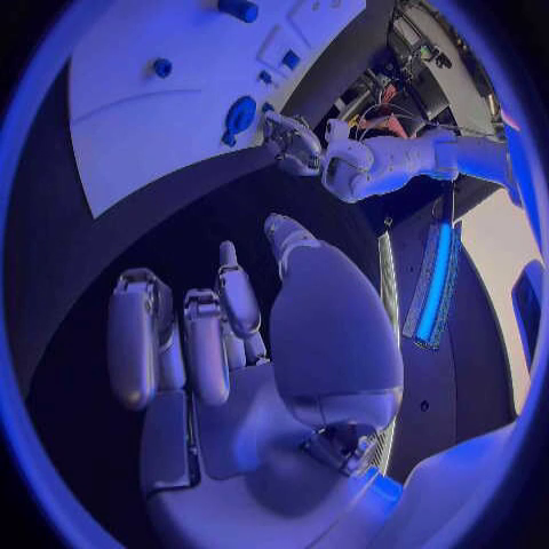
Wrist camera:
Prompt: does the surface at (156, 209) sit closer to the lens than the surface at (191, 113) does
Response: No.

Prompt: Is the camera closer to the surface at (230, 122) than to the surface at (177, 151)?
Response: No.

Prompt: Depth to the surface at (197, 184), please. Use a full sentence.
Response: From the viewpoint of this photo, the surface at (197, 184) is 0.294 metres away.

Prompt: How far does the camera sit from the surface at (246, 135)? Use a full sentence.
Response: From where the picture was taken, the surface at (246, 135) is about 0.284 metres away.

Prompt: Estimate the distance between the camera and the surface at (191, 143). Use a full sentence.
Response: The z-distance from the camera to the surface at (191, 143) is 0.184 metres.

